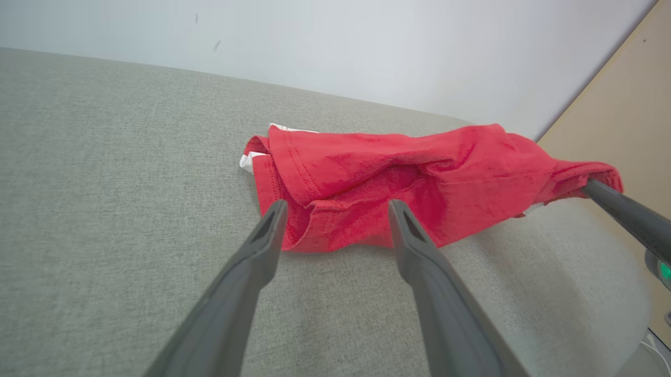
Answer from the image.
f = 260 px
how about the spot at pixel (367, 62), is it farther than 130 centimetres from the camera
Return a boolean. False
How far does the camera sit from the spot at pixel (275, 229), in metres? The depth is 0.092 metres.
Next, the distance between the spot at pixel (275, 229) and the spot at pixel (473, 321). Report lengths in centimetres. Just about 6.6 centimetres.
